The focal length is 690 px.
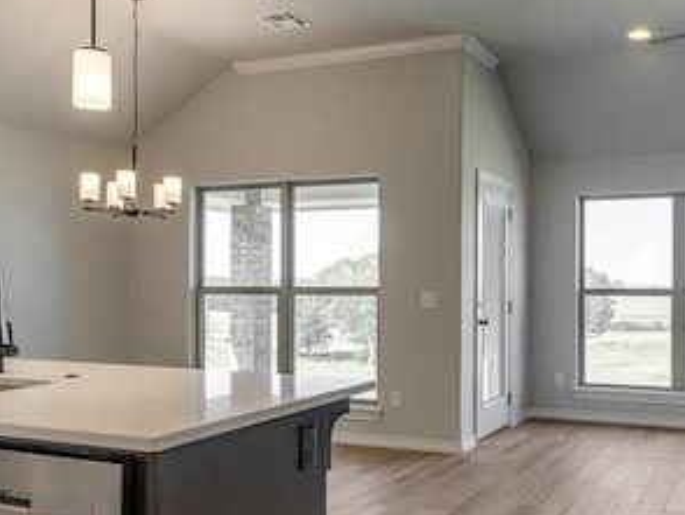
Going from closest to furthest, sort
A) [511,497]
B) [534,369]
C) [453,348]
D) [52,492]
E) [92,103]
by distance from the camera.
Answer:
[52,492], [92,103], [511,497], [453,348], [534,369]

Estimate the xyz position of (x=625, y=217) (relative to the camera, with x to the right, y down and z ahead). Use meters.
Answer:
(2.81, -0.40, 6.40)

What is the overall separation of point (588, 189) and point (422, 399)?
2.75 metres

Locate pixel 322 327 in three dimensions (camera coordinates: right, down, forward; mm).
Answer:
(-125, 638, 6299)

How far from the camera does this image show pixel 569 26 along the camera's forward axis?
4.97 m

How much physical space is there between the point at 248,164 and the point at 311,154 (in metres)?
0.69

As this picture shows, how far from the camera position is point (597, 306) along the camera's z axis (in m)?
6.46

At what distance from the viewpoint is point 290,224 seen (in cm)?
648

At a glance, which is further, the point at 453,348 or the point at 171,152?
the point at 171,152

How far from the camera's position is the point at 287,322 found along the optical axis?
6483 mm

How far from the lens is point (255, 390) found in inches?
80.1

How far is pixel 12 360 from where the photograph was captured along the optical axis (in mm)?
3174

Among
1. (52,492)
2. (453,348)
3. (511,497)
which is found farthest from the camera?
(453,348)

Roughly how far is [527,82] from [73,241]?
439cm

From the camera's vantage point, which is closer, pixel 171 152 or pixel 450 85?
pixel 450 85

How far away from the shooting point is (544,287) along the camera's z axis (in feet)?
21.8

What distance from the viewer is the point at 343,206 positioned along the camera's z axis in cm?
619

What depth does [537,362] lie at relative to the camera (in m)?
6.66

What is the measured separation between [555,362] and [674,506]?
115 inches

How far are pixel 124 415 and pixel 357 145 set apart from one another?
4.44 meters

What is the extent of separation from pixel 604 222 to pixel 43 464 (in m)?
5.94

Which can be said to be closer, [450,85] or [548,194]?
[450,85]

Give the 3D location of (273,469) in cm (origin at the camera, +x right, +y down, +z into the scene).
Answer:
(-16, 54, 179)
